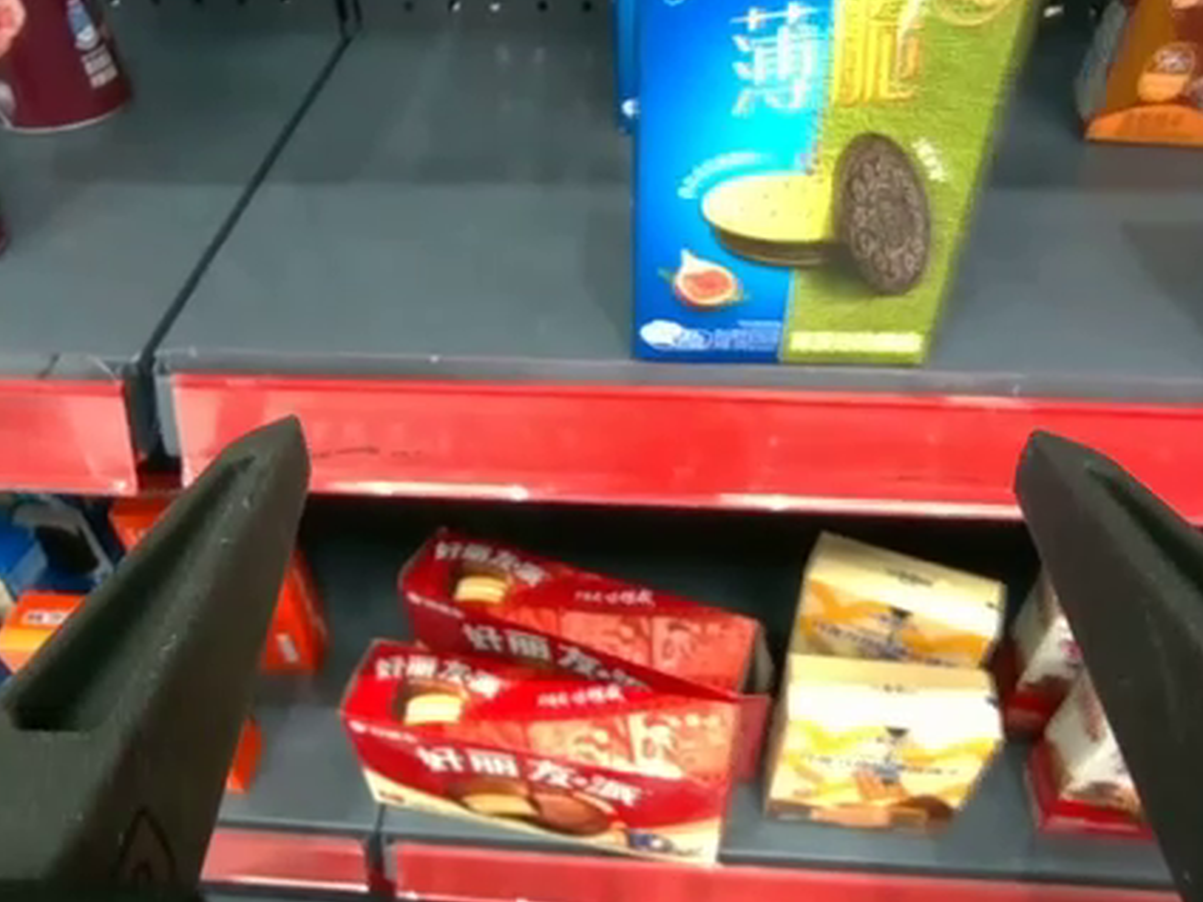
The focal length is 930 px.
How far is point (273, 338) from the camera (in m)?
0.321
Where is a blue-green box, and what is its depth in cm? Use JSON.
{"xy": [818, 157], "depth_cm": 25.4}
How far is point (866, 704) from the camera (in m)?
0.530
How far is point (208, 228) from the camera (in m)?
0.378
